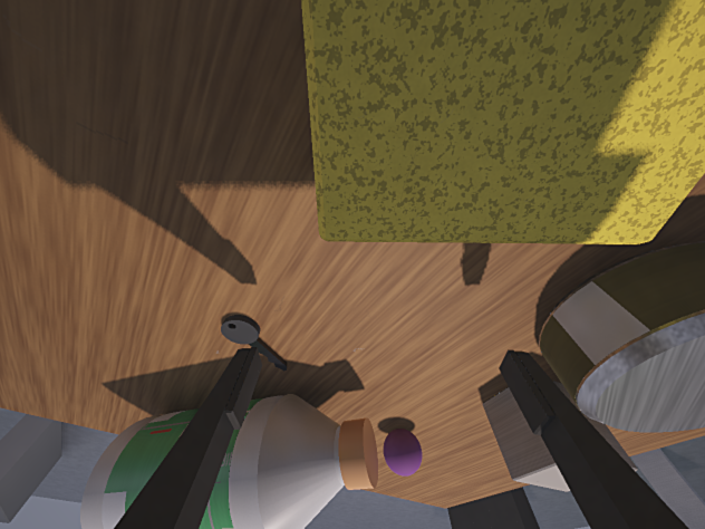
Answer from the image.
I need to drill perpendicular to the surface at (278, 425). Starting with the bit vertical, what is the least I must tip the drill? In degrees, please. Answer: 81
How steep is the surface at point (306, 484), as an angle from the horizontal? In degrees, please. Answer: 51
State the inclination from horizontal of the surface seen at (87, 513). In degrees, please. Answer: 46
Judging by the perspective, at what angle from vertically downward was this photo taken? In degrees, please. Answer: 36
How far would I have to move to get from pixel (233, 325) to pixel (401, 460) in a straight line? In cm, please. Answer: 14
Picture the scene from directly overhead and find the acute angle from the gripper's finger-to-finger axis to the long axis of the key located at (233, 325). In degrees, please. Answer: 71
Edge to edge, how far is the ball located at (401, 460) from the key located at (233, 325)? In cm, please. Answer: 10
